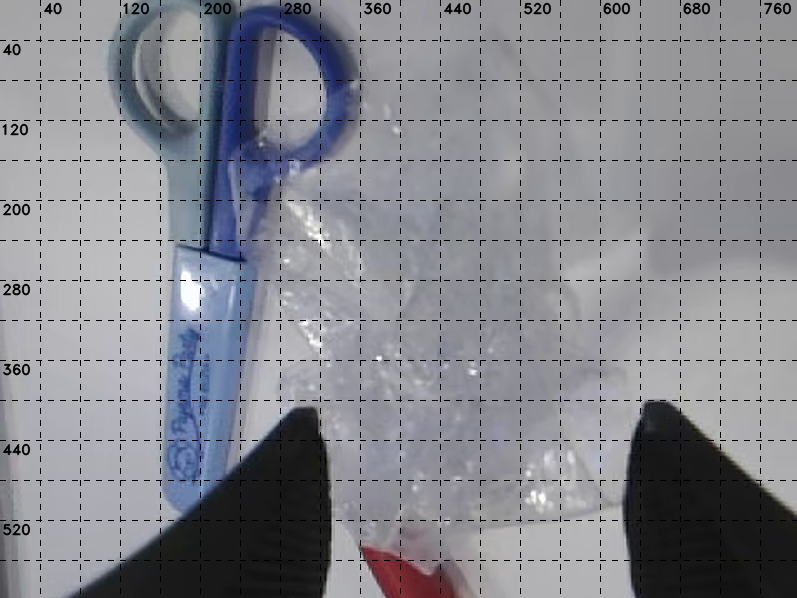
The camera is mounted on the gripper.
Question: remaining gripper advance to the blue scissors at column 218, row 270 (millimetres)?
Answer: 68 millimeters.

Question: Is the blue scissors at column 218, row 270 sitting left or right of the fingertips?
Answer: Left.

